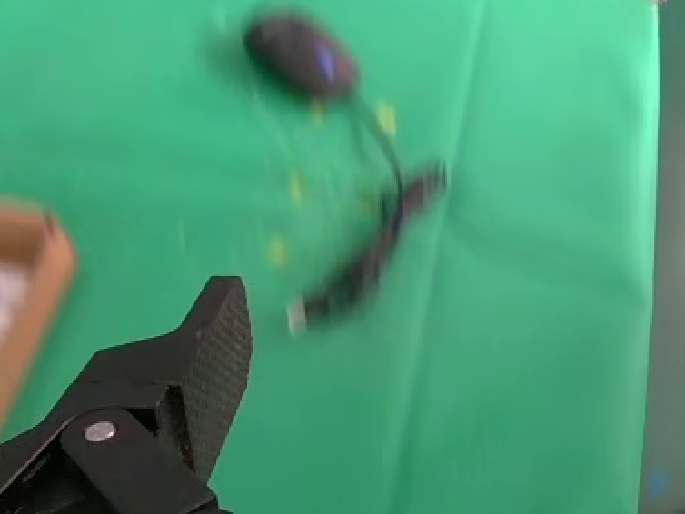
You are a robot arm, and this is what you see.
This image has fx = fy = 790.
the mouse at (298, 55) z-depth: 61.1cm
the point at (558, 224) depth: 55.7cm
depth of the point at (544, 358): 50.5cm
lens-to-point at (595, 44) distance: 64.8cm
depth to the point at (266, 153): 59.2cm
the point at (355, 382) distance from the mouse at (298, 55): 26.0cm
the point at (238, 104) camera distance: 61.6cm
